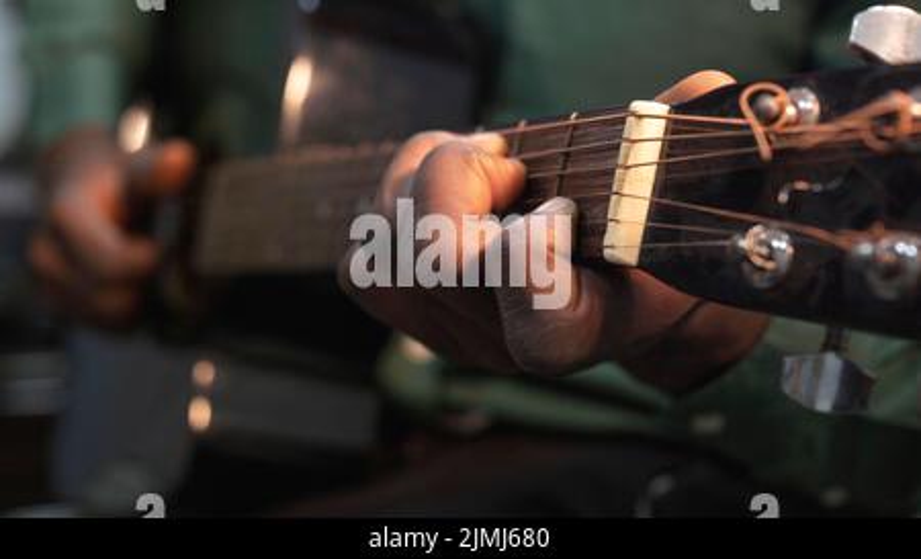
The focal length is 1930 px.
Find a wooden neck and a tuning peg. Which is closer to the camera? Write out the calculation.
Wooden neck: pixel (348, 183), depth ≈ 62.7 cm
Tuning peg: pixel (827, 379), depth ≈ 43.6 cm
Comparison: 43.6 < 62.7
Closer: tuning peg
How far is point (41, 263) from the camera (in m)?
0.921
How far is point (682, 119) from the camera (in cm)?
45.2
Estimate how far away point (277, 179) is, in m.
0.721
